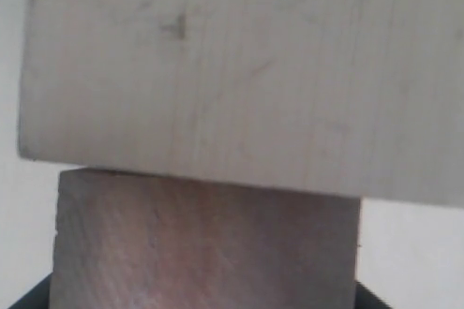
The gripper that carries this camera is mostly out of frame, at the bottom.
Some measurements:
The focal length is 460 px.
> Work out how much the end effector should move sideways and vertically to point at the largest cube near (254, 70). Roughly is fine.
Right by 9 millimeters, up by 61 millimeters
